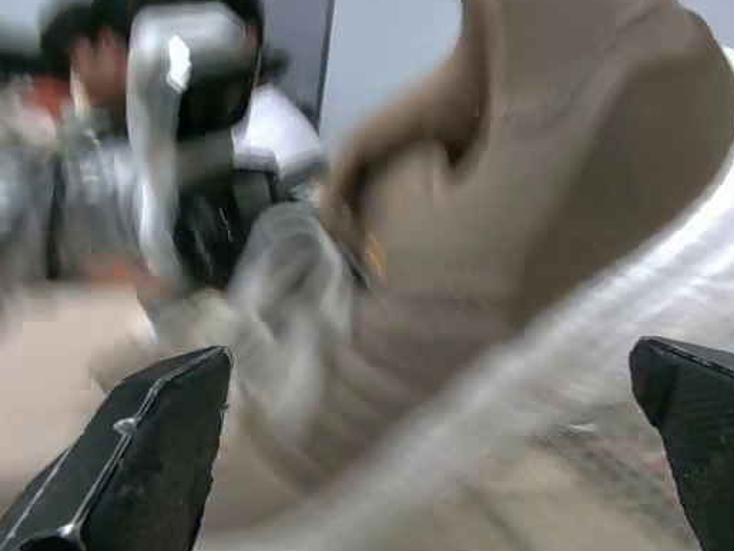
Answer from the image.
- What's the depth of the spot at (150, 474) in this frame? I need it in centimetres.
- The distance between the lens and the spot at (150, 474) is 6.9 cm.
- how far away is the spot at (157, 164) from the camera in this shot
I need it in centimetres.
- In this image, the depth of the spot at (157, 164) is roughly 24.2 cm.
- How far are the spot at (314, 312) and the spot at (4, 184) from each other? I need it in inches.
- The segment joining the spot at (314, 312) and the spot at (4, 184) has a length of 8.4 in.
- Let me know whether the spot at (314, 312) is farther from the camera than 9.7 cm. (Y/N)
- Y
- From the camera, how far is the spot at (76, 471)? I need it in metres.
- The camera is separated from the spot at (76, 471) by 0.062 m.
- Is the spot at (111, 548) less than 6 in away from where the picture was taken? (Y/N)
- Y
